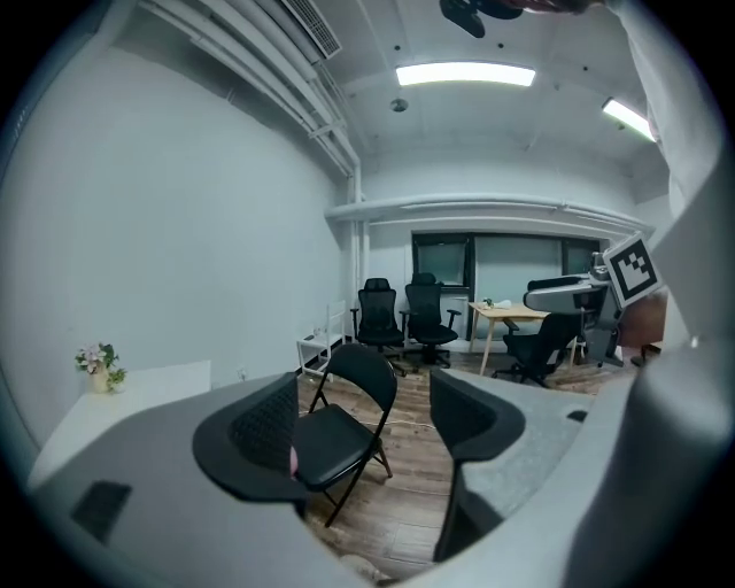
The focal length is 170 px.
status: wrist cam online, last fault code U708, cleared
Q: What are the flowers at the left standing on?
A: They're on a white table.
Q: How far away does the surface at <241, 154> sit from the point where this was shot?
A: around 1.03 metres
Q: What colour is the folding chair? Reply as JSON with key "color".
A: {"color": "black"}
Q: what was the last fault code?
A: U708
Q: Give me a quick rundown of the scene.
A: It's a room with pale walls, a wood-look floor, exposed pipes and bright ceiling lights. Several seats are spread around, with a wooden table near the windows at the back and a flower arrangement at the left. The gripper's jaws are in the foreground, and a square black-and-white marker is visible at the right.
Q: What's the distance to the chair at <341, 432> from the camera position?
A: around 0.69 metres
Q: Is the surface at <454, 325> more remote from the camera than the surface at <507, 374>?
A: yes
